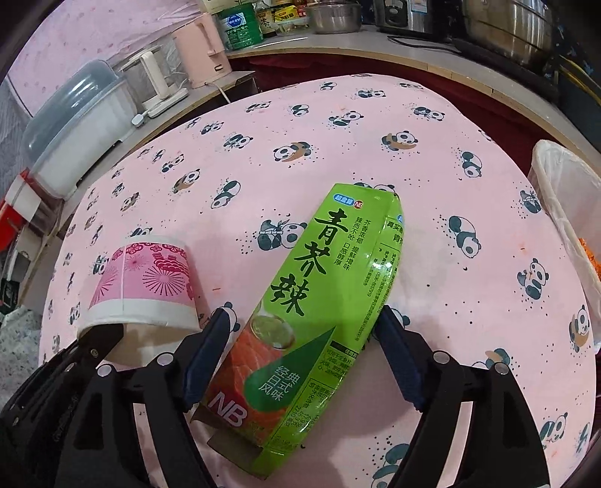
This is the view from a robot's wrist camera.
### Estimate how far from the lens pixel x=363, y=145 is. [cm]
Somewhere near 18.9 cm.

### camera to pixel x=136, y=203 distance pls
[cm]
Depth: 22.9 cm.

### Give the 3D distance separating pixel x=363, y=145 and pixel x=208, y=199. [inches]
I get 5.8 in.

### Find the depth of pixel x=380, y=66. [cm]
Around 31.7 cm.

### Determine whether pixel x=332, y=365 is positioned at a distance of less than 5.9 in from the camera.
Yes

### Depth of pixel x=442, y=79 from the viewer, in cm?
I'd estimate 25.0 cm.

